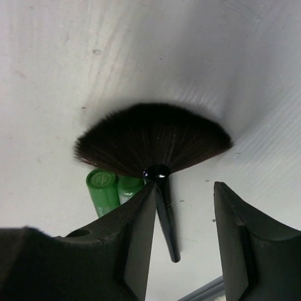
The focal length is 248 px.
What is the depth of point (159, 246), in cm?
24.9
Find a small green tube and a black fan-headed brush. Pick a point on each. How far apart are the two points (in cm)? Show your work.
Small green tube: pixel (103, 190), depth ≈ 15.3 cm
Black fan-headed brush: pixel (152, 145), depth ≈ 13.4 cm
Offset across the image ≈ 4.3 cm
Depth offset = 15.3 - 13.4 = 1.9 cm
Distance = sqrt(offset across the image^2 + depth offset^2) = sqrt(4.3^2 + 1.9^2) = 4.7 cm
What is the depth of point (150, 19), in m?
0.100
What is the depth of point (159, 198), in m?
0.161
